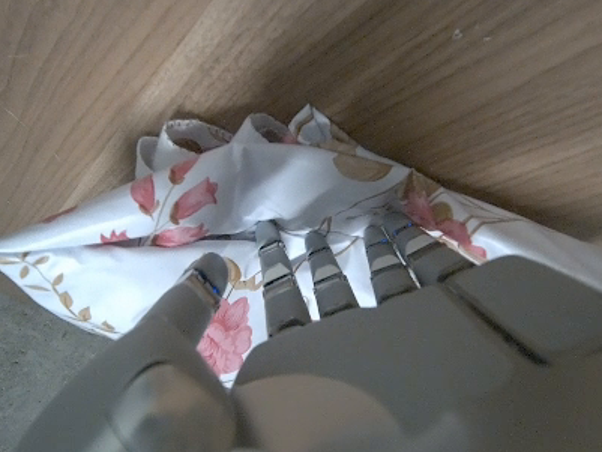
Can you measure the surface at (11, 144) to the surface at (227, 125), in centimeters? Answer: Around 20.0 cm.
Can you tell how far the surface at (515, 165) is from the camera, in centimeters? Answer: That's 17.5 cm.
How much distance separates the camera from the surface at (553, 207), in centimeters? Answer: Roughly 19.2 cm from the viewpoint.
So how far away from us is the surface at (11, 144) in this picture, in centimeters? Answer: I'd say 25.9 cm.
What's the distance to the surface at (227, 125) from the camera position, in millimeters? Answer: 193 mm.
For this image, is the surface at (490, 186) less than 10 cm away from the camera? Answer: No
